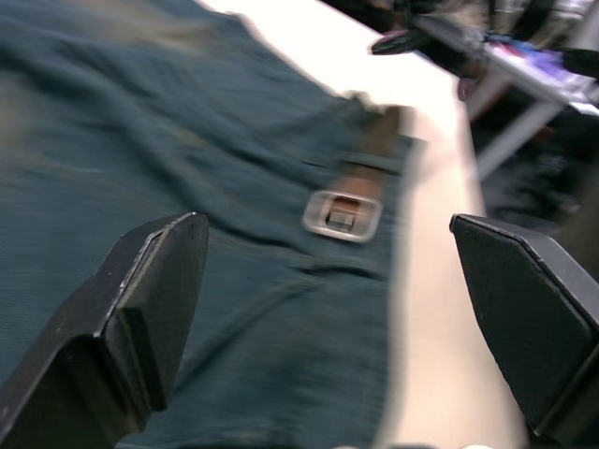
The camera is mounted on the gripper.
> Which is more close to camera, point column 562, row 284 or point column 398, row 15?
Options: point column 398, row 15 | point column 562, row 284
point column 562, row 284
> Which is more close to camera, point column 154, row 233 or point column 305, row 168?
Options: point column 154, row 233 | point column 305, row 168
point column 154, row 233
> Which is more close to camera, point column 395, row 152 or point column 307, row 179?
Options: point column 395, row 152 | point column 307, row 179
point column 307, row 179
